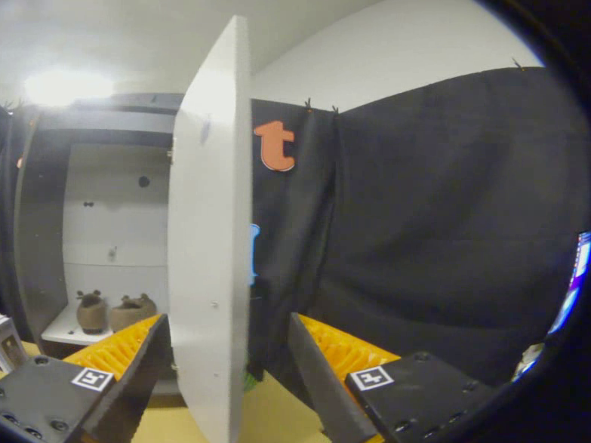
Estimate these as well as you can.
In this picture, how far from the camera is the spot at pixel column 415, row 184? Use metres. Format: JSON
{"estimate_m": 0.867}
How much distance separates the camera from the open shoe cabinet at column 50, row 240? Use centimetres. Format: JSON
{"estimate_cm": 40.5}
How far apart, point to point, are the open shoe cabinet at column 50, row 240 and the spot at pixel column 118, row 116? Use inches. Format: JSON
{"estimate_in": 16.4}
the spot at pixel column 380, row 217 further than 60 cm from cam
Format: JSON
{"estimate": true}
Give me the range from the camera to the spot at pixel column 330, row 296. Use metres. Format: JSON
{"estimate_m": 1.087}
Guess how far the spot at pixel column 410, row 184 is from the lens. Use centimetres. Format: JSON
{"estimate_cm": 88.6}
